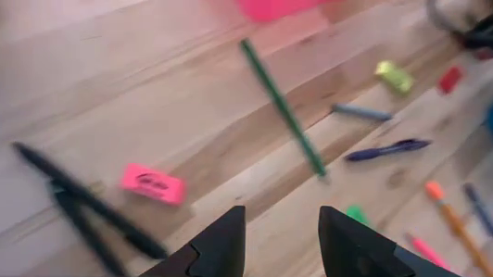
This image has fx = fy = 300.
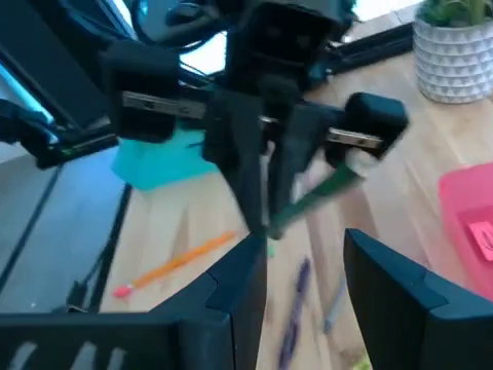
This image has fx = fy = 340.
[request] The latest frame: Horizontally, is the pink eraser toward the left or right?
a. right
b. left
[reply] a
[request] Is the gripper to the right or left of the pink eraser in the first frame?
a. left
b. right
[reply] b
